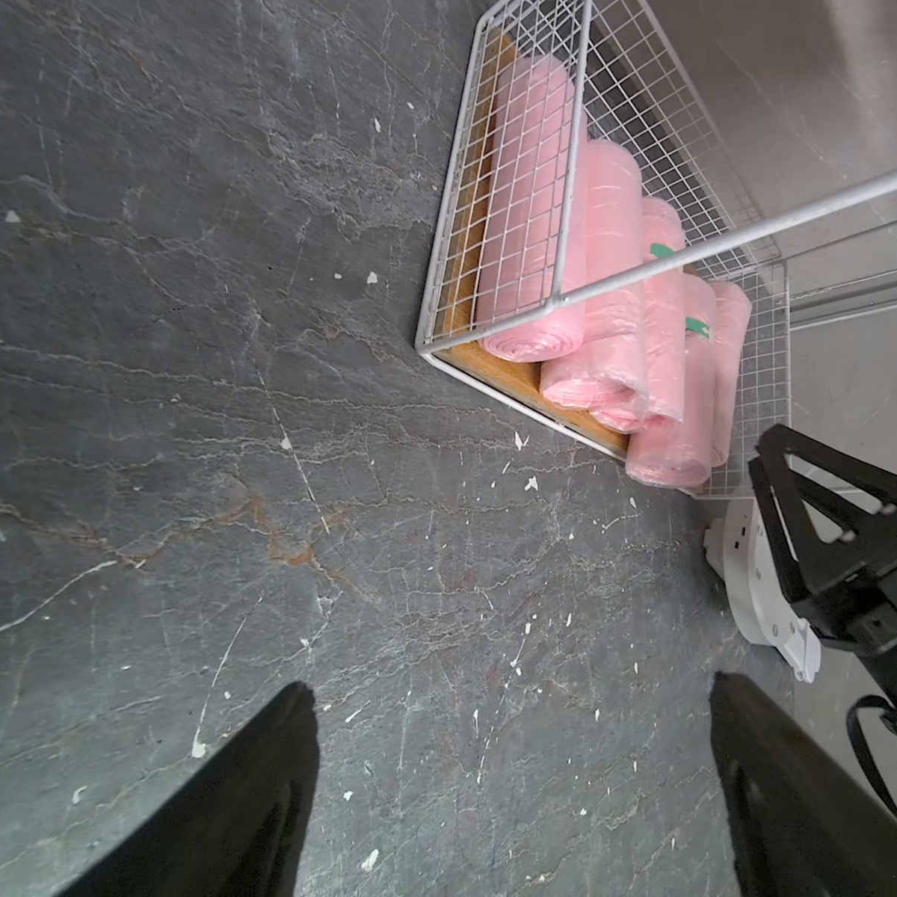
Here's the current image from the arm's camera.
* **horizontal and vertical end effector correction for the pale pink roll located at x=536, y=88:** 0.9cm right / 11.6cm up
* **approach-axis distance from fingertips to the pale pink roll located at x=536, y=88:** 22.7cm
